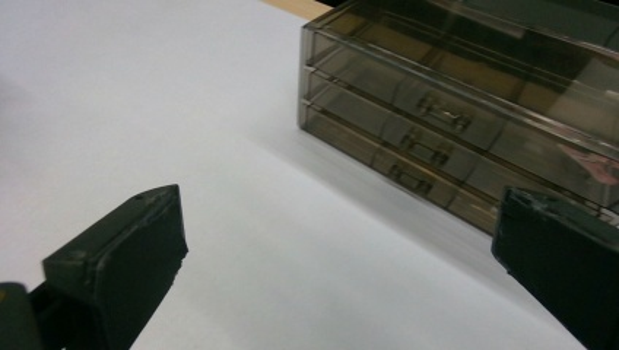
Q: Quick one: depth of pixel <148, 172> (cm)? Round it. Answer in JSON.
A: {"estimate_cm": 27}
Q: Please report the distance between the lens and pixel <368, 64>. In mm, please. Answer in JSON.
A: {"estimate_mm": 222}
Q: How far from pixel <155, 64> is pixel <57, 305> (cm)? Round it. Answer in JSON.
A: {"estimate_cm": 37}
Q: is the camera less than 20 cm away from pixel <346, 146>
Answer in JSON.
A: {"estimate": false}
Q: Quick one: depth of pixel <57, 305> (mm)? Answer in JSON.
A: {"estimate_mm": 53}
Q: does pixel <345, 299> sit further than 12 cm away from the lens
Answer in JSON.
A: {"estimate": true}
